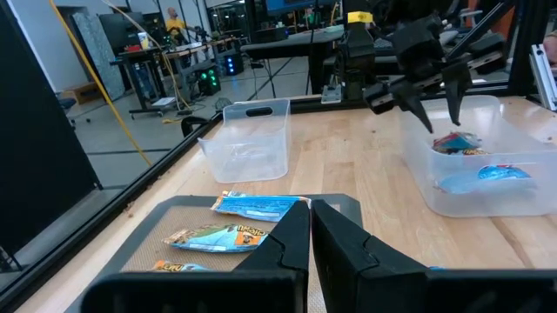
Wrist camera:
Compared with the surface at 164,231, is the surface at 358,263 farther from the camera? no
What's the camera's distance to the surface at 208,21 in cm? 468 cm
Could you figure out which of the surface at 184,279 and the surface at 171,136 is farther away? the surface at 171,136
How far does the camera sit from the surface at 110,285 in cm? 4 cm
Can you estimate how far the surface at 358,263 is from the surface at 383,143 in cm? 49 cm
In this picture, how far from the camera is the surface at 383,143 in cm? 52 cm
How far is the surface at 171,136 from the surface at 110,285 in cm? 353 cm
